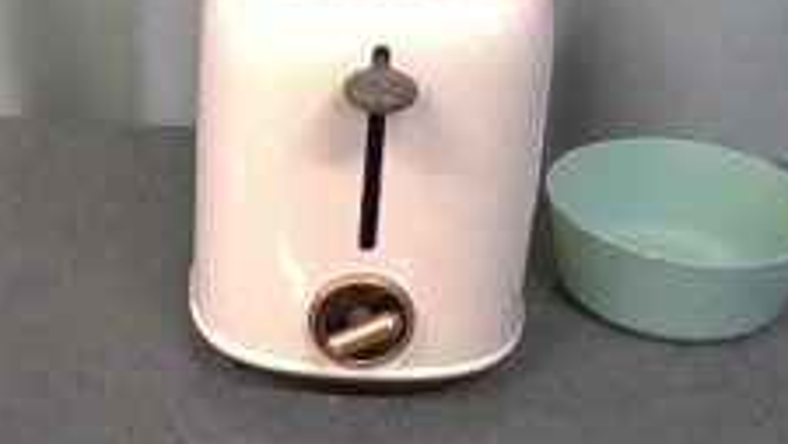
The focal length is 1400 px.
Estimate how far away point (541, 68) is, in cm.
49.2
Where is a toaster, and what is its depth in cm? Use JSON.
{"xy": [376, 85], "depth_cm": 45.3}
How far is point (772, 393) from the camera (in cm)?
56.4
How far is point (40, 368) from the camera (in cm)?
57.2
